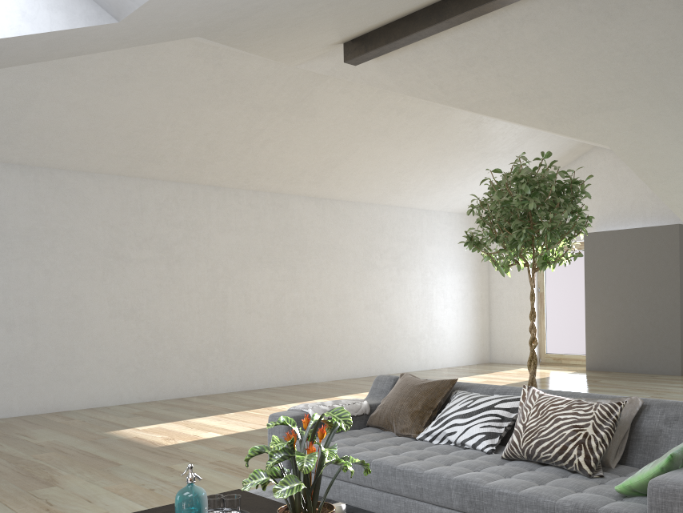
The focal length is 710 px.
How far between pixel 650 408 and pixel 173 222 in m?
7.31

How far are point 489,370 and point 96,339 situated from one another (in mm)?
6151

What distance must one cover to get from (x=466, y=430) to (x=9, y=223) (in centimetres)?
644

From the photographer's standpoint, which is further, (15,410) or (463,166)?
(463,166)

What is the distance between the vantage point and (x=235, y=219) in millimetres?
9948

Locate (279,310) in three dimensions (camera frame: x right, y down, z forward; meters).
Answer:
(-0.88, 0.79, 10.28)

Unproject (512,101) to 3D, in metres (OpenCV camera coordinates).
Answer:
(1.72, -1.56, 7.16)

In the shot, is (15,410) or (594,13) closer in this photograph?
(594,13)

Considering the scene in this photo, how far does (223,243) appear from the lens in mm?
9803

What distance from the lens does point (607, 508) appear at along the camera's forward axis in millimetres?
2381

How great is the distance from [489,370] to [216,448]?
6858 mm

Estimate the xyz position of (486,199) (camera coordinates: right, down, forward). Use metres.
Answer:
(0.89, -0.35, 4.36)

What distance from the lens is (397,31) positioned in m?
6.45

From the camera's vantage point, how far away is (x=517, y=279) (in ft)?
41.8

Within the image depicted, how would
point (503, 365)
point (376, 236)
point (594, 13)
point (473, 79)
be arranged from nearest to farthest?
point (594, 13) → point (473, 79) → point (376, 236) → point (503, 365)

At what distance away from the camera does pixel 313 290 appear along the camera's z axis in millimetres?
10675

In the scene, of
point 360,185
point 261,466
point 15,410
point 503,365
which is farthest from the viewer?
point 503,365

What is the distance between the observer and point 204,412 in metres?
7.88

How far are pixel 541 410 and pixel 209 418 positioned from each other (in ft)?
16.3

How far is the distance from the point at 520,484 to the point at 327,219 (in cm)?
838

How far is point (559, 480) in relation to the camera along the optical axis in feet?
9.11

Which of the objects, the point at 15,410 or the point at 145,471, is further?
the point at 15,410

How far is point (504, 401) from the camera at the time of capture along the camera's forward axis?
355 centimetres
